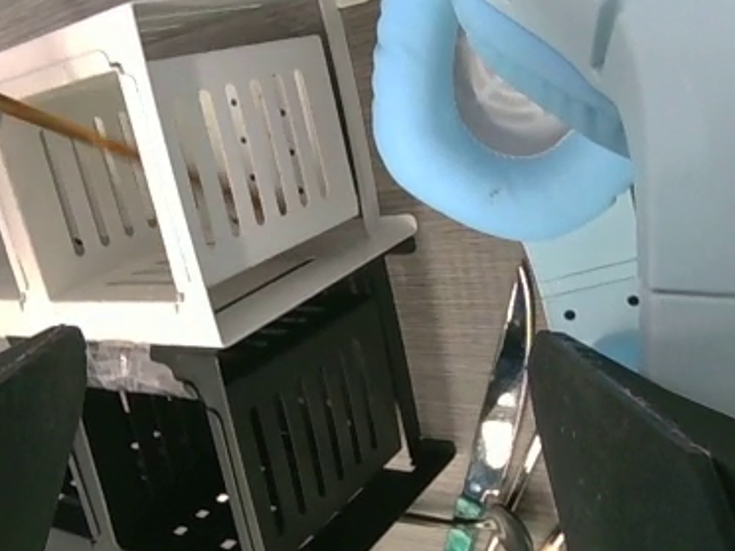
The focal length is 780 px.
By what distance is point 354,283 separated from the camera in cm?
33.8

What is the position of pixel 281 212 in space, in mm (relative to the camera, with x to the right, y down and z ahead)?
(-32, -24, 288)

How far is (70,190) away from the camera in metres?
0.294

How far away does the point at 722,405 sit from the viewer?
11.7cm

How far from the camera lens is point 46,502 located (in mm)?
127

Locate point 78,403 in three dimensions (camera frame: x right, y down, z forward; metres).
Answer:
(-0.055, 0.024, 0.144)

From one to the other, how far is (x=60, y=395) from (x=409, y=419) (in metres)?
0.247

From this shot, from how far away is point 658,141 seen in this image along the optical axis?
0.382 ft

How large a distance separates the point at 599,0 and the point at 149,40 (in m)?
0.179

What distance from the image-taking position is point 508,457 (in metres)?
0.353

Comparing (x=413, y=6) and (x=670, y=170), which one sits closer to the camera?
(x=670, y=170)

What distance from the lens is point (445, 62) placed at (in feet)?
0.775

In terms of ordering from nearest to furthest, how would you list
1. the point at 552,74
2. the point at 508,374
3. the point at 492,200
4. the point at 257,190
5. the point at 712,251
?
the point at 712,251 < the point at 552,74 < the point at 492,200 < the point at 257,190 < the point at 508,374

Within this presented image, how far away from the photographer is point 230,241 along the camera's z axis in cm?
26.2

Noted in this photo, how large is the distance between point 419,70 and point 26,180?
0.496 ft

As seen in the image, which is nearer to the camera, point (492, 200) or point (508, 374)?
point (492, 200)

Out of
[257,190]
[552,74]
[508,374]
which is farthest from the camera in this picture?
[508,374]

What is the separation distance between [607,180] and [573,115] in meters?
0.106

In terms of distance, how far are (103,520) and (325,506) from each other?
3.65 inches

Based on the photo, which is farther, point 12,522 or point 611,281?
point 611,281

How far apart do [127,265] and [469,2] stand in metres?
0.210

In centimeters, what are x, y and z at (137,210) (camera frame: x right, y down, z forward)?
(-9.7, -2.8, 32.1)

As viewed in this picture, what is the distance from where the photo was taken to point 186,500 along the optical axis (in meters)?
0.342
